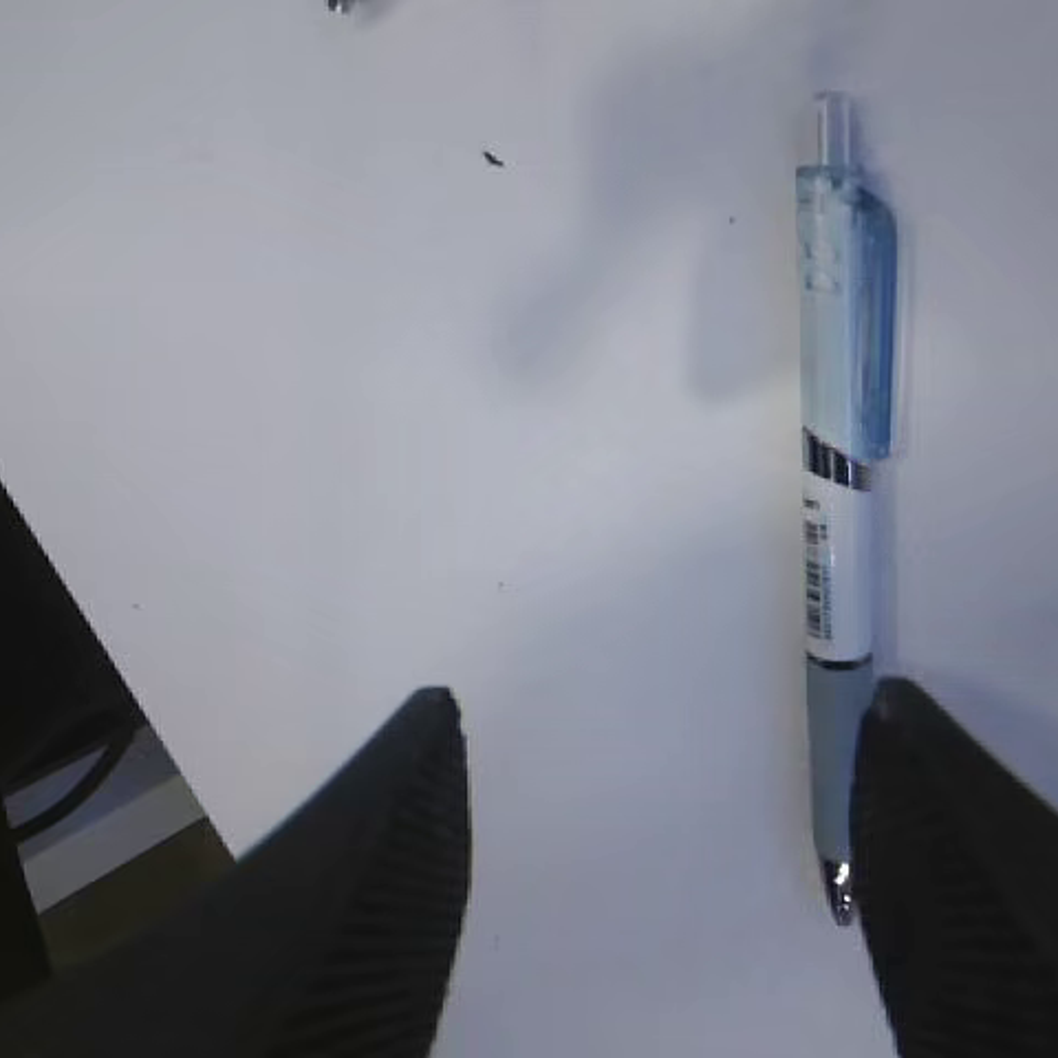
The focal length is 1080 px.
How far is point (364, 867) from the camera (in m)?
0.083
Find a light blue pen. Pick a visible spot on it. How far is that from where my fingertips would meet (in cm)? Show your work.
Where the fingertips would meet: pixel (653, 713), depth: about 12.1 cm
Light blue pen: pixel (843, 221), depth: about 17.2 cm
Forward = object depth - fingertip depth = 17.2 - 12.1 = 5.1 cm
Right of the fingertips: about 3.0 cm
Down from the fingertips: about -6.7 cm
Total distance = sqrt(forward^2 + right^2 + down^2) = sqrt(5.1^2 + 3.0^2 + (-6.7)^2) = 8.9 cm
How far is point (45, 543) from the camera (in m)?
0.228
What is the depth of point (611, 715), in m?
0.213
